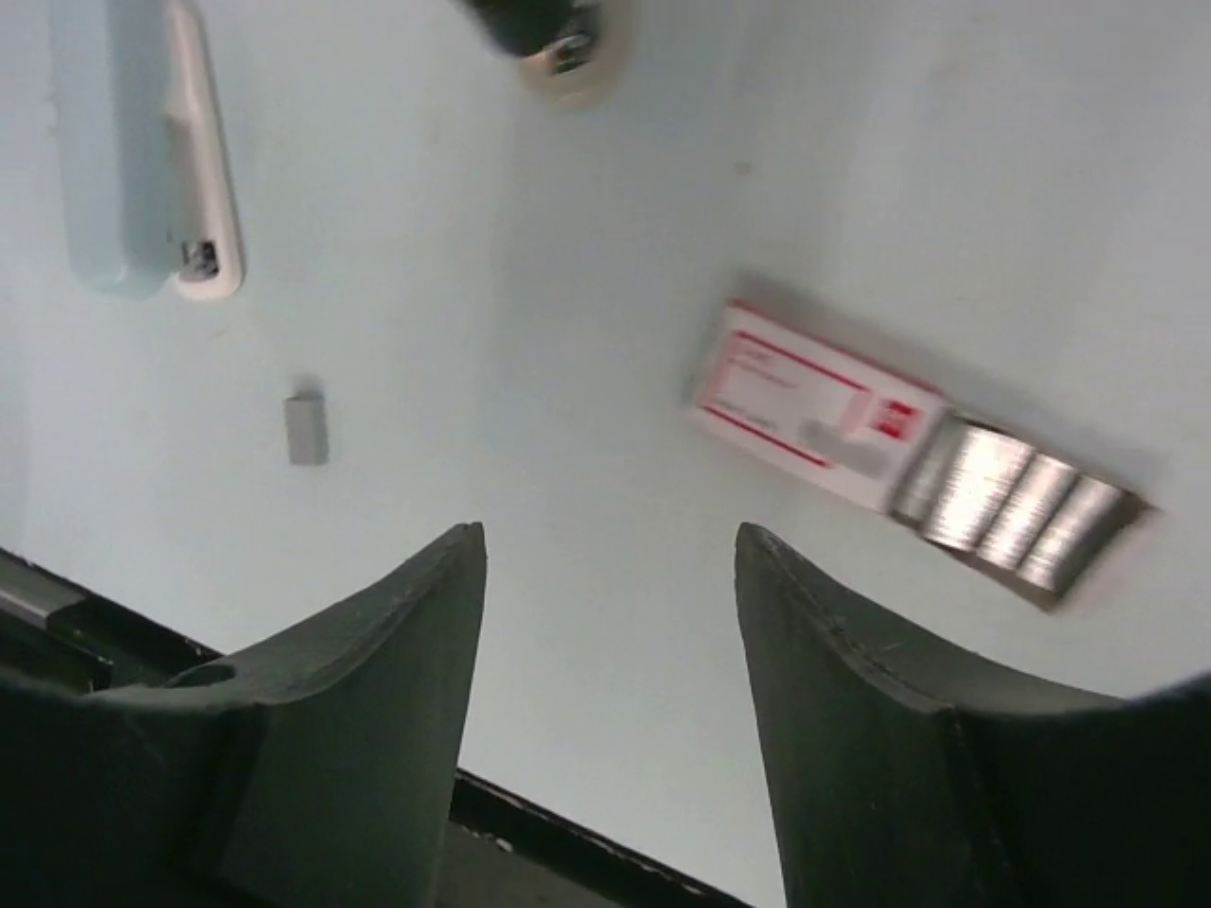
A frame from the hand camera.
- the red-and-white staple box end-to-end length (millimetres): 68
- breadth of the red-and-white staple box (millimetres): 38
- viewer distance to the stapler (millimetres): 245
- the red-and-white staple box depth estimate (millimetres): 214
